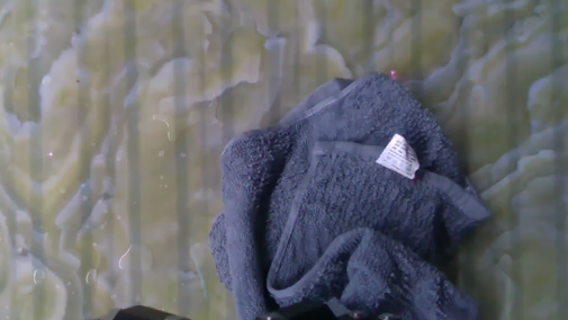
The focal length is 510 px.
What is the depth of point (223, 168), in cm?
38.5
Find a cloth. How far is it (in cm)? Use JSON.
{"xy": [333, 228], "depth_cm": 37.3}
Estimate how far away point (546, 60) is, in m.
0.431
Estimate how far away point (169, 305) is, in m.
0.424
